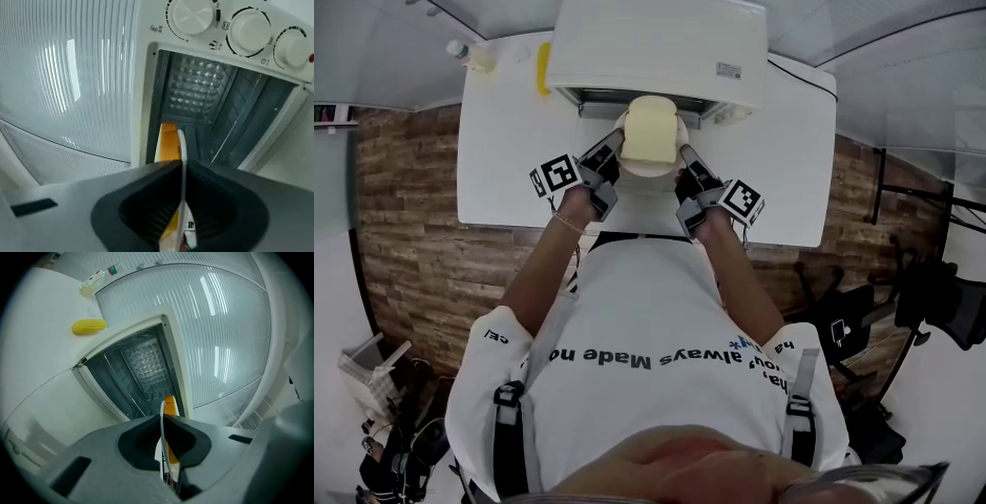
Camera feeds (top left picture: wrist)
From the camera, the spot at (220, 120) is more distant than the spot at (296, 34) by 13.8 inches.
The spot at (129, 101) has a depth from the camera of 21.8 inches.
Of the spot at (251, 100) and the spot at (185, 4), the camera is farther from the spot at (251, 100).
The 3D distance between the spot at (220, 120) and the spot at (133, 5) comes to 17.6 inches.
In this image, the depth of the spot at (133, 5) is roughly 12.6 inches.
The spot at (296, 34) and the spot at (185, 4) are 5.2 inches apart.
